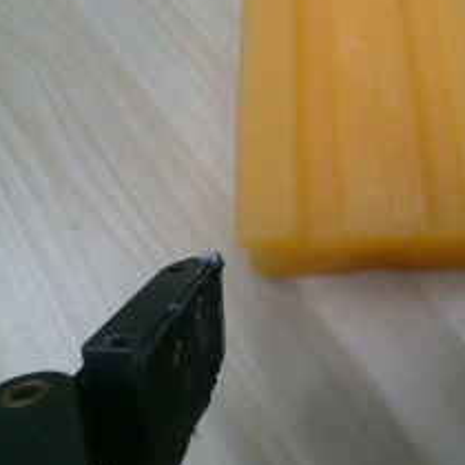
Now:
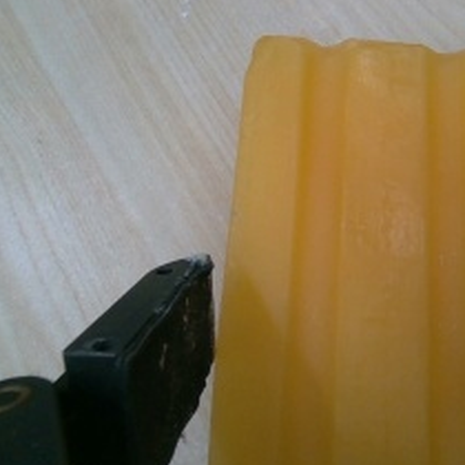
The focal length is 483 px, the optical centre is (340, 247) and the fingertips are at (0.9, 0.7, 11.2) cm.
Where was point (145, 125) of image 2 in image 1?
[161, 34]
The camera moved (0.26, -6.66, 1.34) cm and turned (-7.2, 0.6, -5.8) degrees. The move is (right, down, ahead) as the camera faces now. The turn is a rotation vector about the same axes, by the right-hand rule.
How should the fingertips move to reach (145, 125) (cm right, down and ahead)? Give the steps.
Same point in image 1: (161, 34)
Lens distortion: small
With the camera's turn undone = (161, 34) rotated by (7.2, -0.6, 5.8) degrees = (170, -63)
Parallax in y = -63 - 125 = -188 px
Pixels from centre = -63 - 247 = -310 px
Depth = (focal length * move down - pixels from centre * move ahead) / parallax = (483 * (-6.66) - (-310) * 1.34) / (-188) = (-3216.78 - (-415.4)) / (-188) = -2801.38 / (-188) = 14.9 cm
Right of the camera = (x - centre x) * depth / focal length = (145 - 340) * 14.9 / 483 = -6.0 cm
Down from the camera = (y - centre y) * depth / focal length = (125 - 247) * 14.9 / 483 = -3.8 cm
From the fingertips = (right, down, depth) - fingertips = (-6.0, -3.8, 14.9) - (0.9, 0.7, 11.2) = (-6.9, -4.5, 3.7) cm
Is that point where the fingertips would close? no
